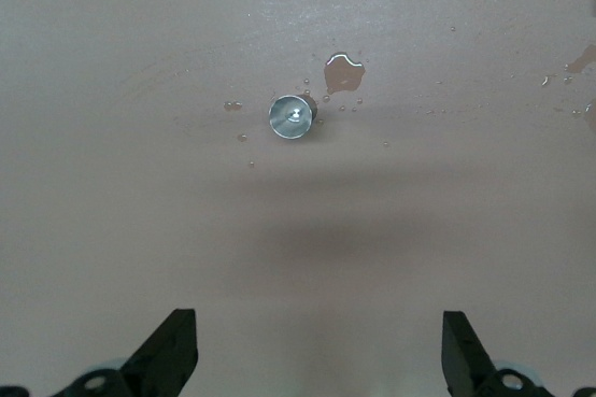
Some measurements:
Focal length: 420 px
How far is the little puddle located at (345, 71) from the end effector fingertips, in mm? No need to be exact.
442 mm
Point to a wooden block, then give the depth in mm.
not in frame
